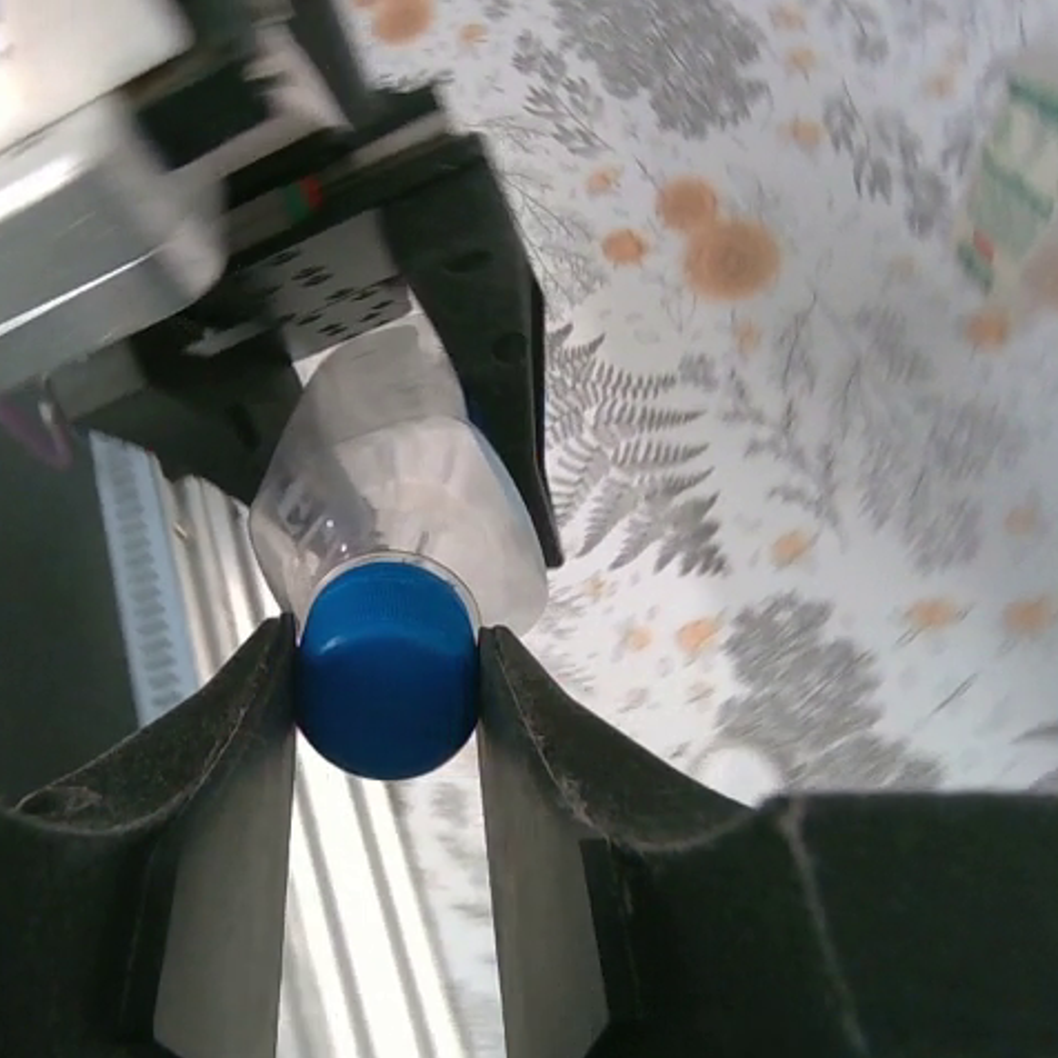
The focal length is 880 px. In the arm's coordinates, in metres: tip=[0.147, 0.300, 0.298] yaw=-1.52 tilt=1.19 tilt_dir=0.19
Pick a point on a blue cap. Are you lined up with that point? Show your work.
Blue cap: pixel (387, 670)
Where the gripper would land if lowered vertically: (392, 640)
Gap right in the picture ≈ 0.006 m
Gap up in the picture ≈ -0.007 m
Picture right, in the arm's axes = (cos(yaw), sin(yaw)) = (cos(-1.52), sin(-1.52)) = (0.051, -0.999)
Picture up, in the arm's axes = (-sin(yaw), cos(yaw)) = (0.999, 0.051)
Move = gap right × picture right + gap up × picture up = 0.006 × (0.051, -0.999) + (-0.007) × (0.999, 0.051) = (-0.007, -0.006) m
Target = tip + move = (0.147, 0.300) + (-0.007, -0.006) = (0.140, 0.294) m
Length of the move = √((-0.007)² + (-0.006)²) = 0.009 m
Lined up (within 0.02 m)? 0.009 < 0.02, so yes
